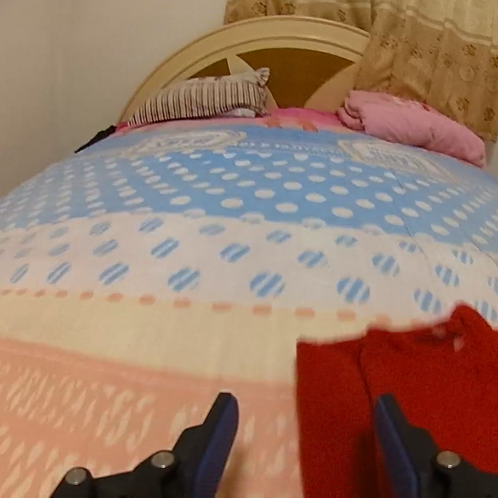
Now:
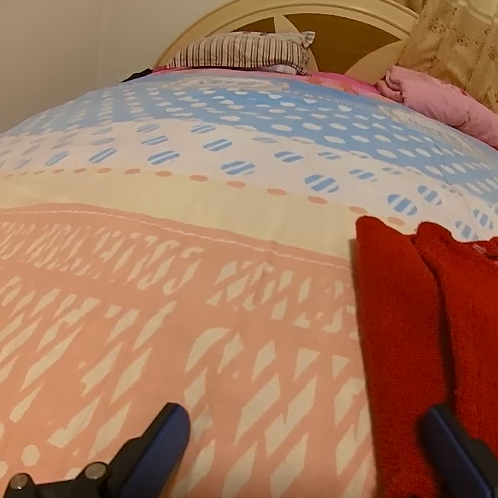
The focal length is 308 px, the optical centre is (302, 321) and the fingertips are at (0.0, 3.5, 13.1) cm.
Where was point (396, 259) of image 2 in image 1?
[337, 382]
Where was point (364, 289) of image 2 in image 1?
[304, 422]
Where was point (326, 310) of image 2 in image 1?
[269, 449]
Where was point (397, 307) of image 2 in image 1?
[337, 436]
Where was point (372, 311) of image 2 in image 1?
[311, 446]
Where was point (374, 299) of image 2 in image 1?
[313, 432]
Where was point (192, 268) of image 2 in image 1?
[148, 420]
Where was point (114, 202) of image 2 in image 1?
[72, 342]
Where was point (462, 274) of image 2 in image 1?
[408, 378]
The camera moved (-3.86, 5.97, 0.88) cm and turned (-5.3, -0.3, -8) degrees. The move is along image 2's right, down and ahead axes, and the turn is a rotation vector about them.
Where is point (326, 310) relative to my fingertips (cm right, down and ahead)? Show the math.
Match in image 1: (269, 449)
Lens distortion: too large to triangulate
Estimated depth ≈ 15.6 cm
Right of the camera = (x − centre x) × depth / focal length = (326 − 302) × 15.6 / 308 = 1.2 cm
Down from the camera = (y − centre y) × depth / focal length = (310 − 321) × 15.6 / 308 = -0.6 cm
Offset = (right, down, depth) − fingertips = (1.2, -0.6, 15.6) − (0.0, 3.5, 13.1) = (1.2, -4.1, 2.5) cm
Is that point where the fingertips would close? no
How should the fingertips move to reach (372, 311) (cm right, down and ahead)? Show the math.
Match in image 1: (311, 446)
Lens distortion: too large to triangulate
Estimated depth ≈ 14.8 cm
Right of the camera = (x − centre x) × depth / focal length = (372 − 302) × 14.8 / 308 = 3.4 cm
Down from the camera = (y − centre y) × depth / focal length = (311 − 321) × 14.8 / 308 = -0.5 cm
Offset = (right, down, depth) − fingertips = (3.4, -0.5, 14.8) − (0.0, 3.5, 13.1) = (3.4, -4.0, 1.7) cm
Is that point where the fingertips would close? no
